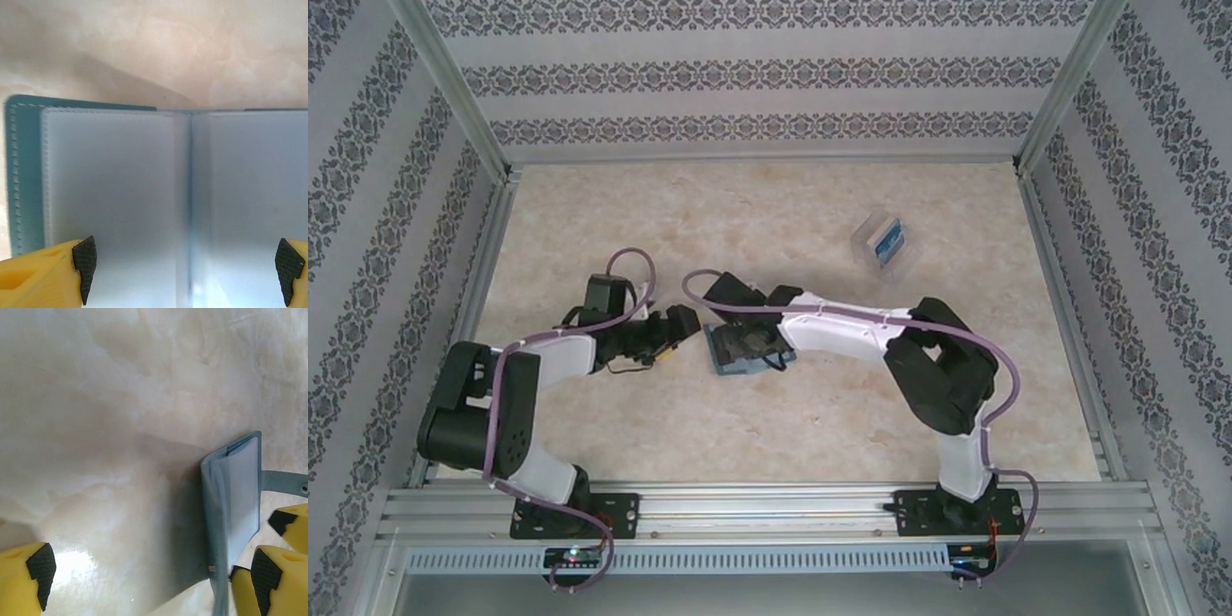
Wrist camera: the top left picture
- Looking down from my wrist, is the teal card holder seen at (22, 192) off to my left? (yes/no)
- Yes
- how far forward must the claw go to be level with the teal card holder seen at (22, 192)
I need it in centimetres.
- 1.4 centimetres
